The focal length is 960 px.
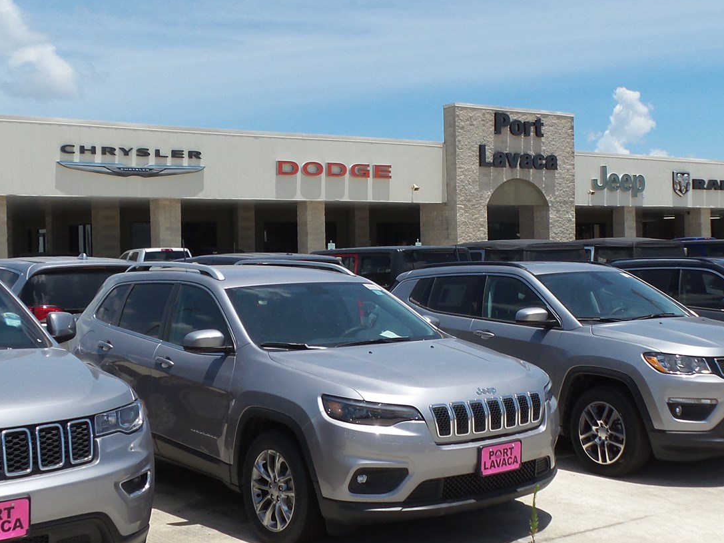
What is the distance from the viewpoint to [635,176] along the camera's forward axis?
42.2m

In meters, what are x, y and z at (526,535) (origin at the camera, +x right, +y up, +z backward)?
(1.03, -1.65, -5.98)

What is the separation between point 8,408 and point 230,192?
29.7 metres

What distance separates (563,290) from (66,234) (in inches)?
1645

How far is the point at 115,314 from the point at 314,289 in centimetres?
190

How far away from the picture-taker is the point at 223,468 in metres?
6.27

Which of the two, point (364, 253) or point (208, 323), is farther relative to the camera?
point (364, 253)

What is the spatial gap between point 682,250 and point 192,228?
1327 inches

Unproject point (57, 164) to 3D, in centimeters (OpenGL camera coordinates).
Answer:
(-942, 336, -3060)

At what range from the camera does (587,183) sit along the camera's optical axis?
41.1 meters

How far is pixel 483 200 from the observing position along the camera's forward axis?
38044 mm

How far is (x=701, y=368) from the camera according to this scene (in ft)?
23.2

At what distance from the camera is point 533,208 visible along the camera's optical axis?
132 feet

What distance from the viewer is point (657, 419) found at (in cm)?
701

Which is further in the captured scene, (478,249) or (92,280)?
(478,249)

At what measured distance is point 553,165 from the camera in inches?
1553

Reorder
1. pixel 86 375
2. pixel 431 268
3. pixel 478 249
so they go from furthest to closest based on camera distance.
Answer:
pixel 478 249 > pixel 431 268 > pixel 86 375

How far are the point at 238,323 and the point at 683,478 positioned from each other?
3.71m

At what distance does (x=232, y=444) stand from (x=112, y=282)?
2.60m

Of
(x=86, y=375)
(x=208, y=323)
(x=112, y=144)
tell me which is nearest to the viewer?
(x=86, y=375)

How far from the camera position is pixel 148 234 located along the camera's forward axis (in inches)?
1735

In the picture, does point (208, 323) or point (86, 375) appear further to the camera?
point (208, 323)

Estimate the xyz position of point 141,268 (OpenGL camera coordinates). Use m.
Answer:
(-1.77, 0.03, -7.94)
